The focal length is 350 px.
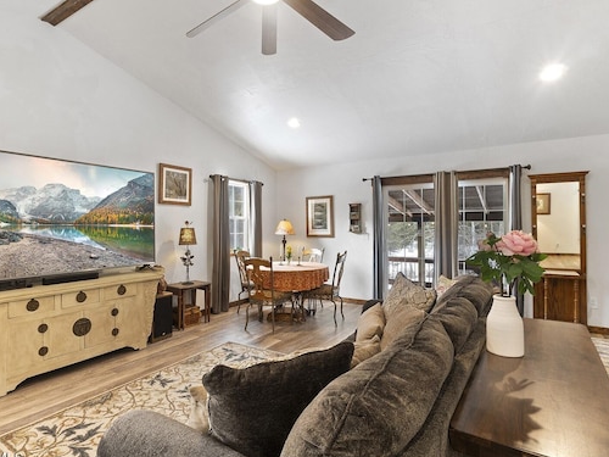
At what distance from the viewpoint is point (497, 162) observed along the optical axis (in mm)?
4906

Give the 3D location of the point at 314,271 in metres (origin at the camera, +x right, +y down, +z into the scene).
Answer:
(0.12, 0.55, 4.60)

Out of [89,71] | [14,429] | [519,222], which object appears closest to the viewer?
[14,429]

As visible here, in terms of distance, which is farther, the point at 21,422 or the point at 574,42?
the point at 574,42

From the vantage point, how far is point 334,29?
2229 mm

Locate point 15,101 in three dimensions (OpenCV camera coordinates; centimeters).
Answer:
(-268, -118, 312)

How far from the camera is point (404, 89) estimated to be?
152 inches

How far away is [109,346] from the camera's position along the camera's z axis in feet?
11.1

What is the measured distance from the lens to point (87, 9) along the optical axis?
3.13 meters

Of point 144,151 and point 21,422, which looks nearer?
point 21,422

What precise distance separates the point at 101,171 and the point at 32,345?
1.69 m

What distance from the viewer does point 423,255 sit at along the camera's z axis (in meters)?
5.47

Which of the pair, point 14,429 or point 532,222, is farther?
point 532,222

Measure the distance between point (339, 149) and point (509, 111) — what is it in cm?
227

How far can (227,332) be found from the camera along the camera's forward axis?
4316 mm

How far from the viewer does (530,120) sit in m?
4.23

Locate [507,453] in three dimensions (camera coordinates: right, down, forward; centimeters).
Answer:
(54, 61, 99)

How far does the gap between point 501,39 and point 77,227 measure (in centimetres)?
416

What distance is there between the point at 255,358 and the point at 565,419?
9.08 feet

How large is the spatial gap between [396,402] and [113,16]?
3.90m

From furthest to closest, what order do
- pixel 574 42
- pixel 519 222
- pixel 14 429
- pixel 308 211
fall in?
pixel 308 211
pixel 519 222
pixel 574 42
pixel 14 429

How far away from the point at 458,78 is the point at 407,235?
8.48 feet

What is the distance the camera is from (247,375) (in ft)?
3.40
